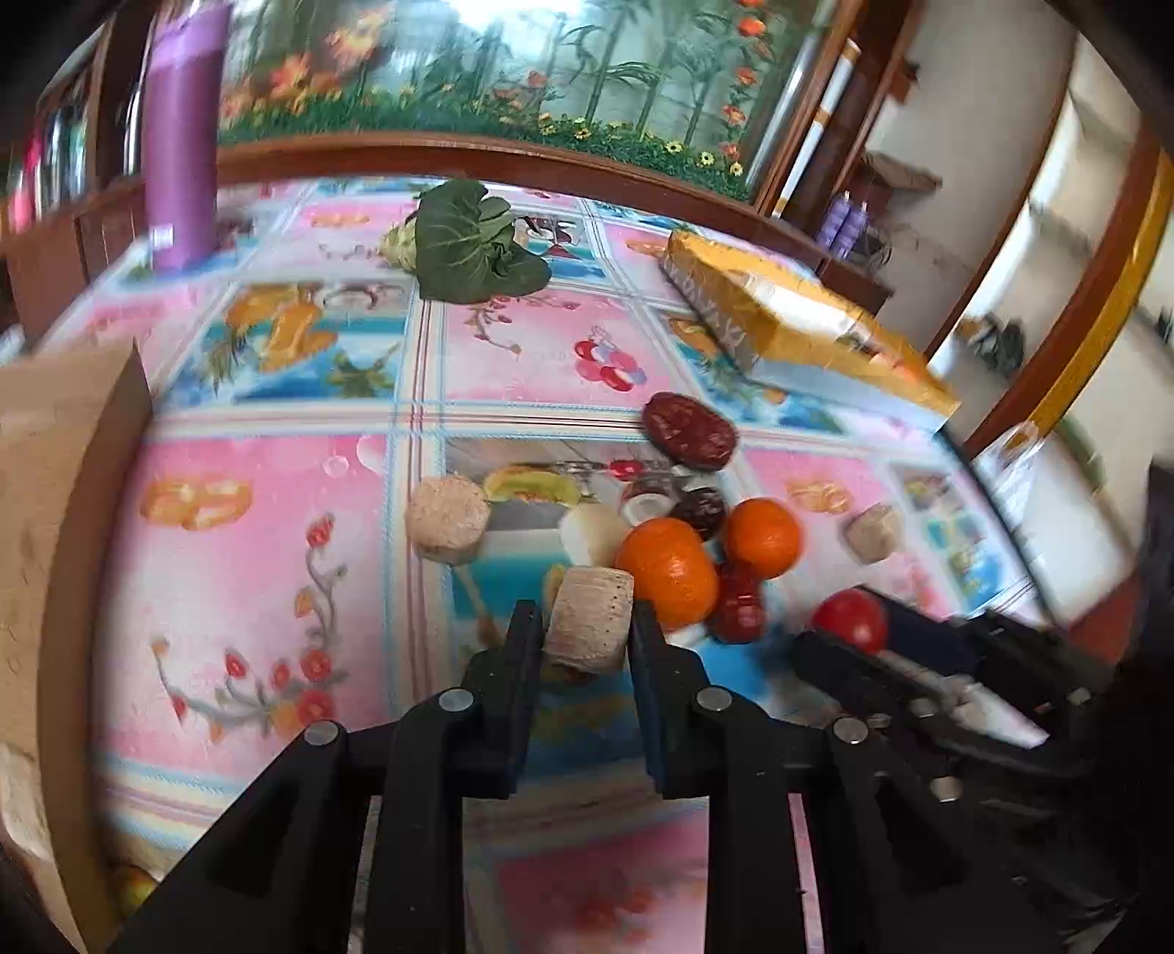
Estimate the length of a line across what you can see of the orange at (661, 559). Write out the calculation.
True size ~ 3.5 cm
Opposite edges: (639, 524), (701, 620)
Size in the image = sqrt((701 - 639)**2 + (620 - 524)**2) = 114 px
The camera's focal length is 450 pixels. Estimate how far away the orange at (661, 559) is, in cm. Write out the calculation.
Depth = focal length * true size / size in the image = 450 * 3.5 / 114 = 13.8 cm
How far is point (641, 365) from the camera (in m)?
0.25
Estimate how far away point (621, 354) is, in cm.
24.9
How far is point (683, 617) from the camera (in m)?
0.13
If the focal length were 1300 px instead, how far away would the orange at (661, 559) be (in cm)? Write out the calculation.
Depth = focal length * true size / size in the image = 1300 * 3.5 / 114 = 39.9 cm
